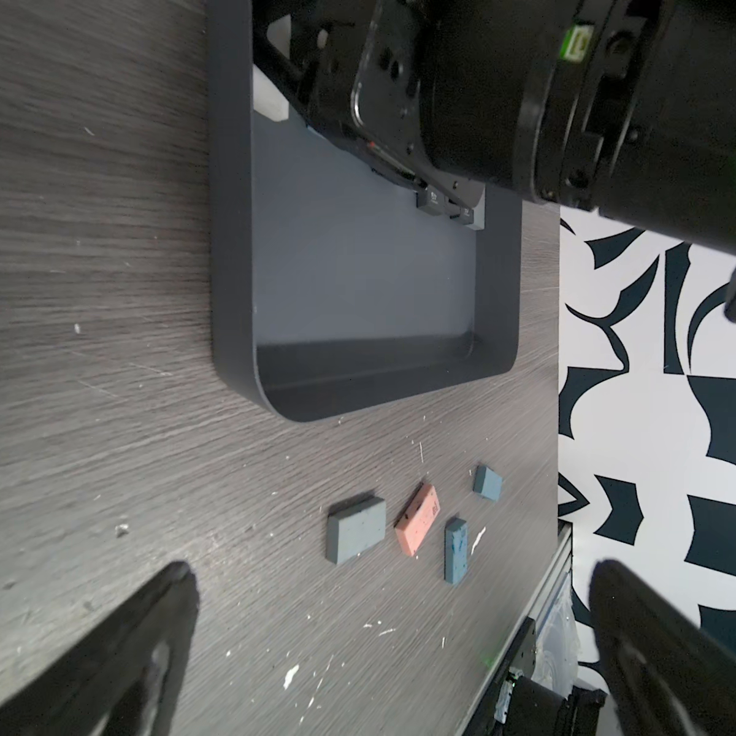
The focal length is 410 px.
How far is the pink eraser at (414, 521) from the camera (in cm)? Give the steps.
Physical size ~ 4.8 cm
Endpoints: (401, 546), (434, 489)
Apparent size = sqrt((434 - 401)**2 + (546 - 489)**2) = 66 px
Depth = focal length * physical size / apparent size = 410 * 4.8 / 66 = 29.8 cm
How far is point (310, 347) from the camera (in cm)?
22.3
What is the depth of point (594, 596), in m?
0.094
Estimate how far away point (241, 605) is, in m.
0.198
